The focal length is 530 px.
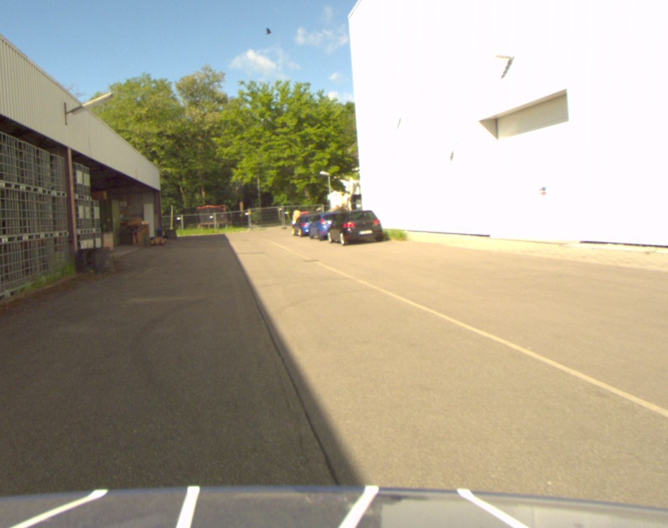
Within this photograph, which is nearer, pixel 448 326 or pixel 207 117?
pixel 448 326

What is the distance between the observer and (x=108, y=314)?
29.3 ft

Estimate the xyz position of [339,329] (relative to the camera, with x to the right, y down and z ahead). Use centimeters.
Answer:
(-3, 91, 782)

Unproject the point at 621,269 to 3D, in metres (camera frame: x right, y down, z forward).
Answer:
(5.31, 0.05, 12.30)

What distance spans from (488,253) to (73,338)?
1278 centimetres

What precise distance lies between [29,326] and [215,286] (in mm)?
4841

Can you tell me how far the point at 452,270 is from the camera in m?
13.9

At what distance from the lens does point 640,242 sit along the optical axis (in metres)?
14.8

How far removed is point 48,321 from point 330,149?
43951mm

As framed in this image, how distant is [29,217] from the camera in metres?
11.3

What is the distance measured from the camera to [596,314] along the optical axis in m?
8.47

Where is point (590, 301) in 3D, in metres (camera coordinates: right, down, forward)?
(3.67, 0.52, 9.47)

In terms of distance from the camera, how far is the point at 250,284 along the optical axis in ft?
40.0

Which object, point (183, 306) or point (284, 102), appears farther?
point (284, 102)

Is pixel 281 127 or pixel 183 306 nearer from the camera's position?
pixel 183 306

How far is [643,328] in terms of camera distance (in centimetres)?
761

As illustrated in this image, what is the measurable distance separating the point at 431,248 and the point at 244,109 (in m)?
35.8

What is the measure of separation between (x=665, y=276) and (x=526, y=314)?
3.91 m

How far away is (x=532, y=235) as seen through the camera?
20292 millimetres

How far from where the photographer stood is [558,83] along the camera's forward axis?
660 inches

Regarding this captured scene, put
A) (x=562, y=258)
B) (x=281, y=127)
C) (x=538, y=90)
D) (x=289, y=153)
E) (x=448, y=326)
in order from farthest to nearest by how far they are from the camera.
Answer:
(x=281, y=127) → (x=289, y=153) → (x=538, y=90) → (x=562, y=258) → (x=448, y=326)

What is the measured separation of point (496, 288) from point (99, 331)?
23.9 feet

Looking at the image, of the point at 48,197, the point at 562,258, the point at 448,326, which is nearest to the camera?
the point at 448,326
